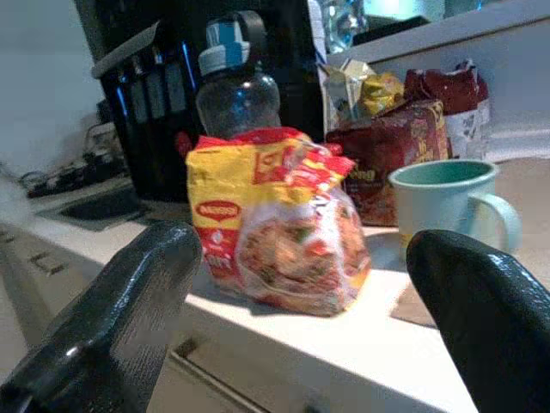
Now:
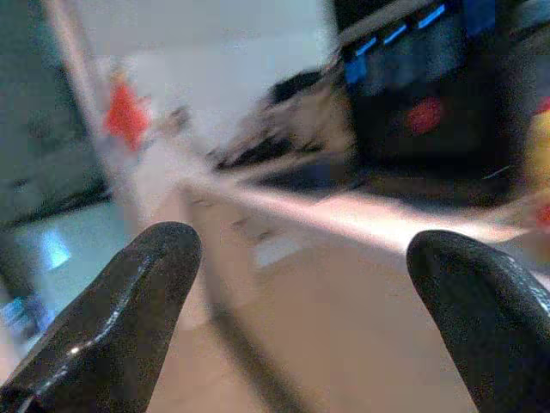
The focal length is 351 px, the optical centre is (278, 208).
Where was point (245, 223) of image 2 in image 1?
[43, 257]
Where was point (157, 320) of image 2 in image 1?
on the gripper
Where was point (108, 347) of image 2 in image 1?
on the gripper
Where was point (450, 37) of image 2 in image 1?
[178, 77]
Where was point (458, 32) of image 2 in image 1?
[181, 73]
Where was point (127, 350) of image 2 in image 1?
on the gripper
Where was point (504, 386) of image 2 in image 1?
on the gripper
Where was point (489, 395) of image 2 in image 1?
on the gripper
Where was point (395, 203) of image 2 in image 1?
hidden
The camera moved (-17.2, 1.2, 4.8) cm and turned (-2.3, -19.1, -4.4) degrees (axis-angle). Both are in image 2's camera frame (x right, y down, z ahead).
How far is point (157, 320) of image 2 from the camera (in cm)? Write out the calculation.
In image 1: it moves with the camera, so can't triangulate
Depth by eye ≈ 7.5 cm
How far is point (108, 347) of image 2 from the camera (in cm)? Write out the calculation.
In image 1: it moves with the camera, so can't triangulate
Depth by eye ≈ 5.9 cm
